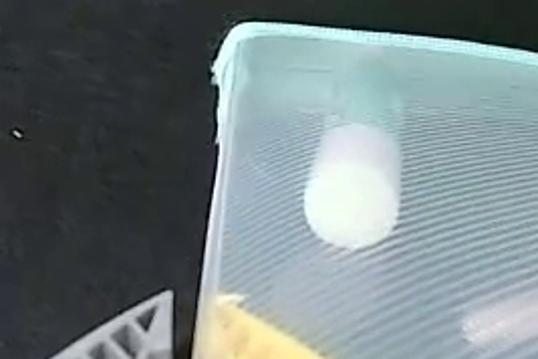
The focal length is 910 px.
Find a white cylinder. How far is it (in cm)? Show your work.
Pixel: (349, 188)
Edges: (305, 186), (399, 186)
Size in pixels = 399 - 305 = 94 px
True size ≈ 2.2 cm
Depth = focal length × true size / size in pixels = 910 × 2.2 / 94 = 21.3 cm
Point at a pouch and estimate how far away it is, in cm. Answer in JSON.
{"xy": [518, 247], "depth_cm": 20.1}
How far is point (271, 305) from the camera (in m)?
0.189
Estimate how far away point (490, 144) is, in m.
0.222
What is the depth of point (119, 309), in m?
0.244
